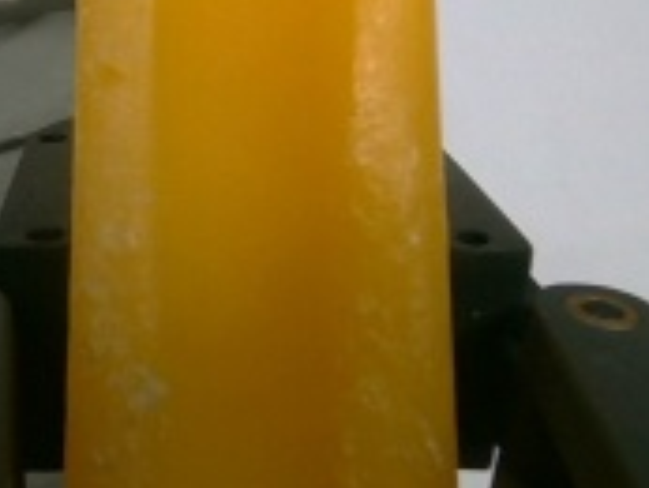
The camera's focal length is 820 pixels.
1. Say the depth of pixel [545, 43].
23.3 cm.
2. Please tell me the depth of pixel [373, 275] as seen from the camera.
7.4 cm.
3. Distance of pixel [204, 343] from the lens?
7.1 cm.
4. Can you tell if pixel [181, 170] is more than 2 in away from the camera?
Yep.
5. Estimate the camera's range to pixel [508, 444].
8.7 cm.
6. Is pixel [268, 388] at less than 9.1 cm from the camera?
Yep.
